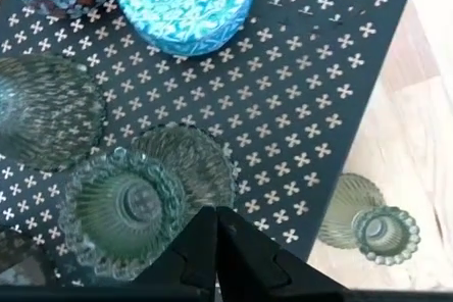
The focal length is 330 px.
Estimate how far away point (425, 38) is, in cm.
28.3
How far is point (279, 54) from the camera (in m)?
0.173
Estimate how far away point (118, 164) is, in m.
0.140
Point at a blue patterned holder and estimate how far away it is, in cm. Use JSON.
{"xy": [185, 11], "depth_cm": 14.2}
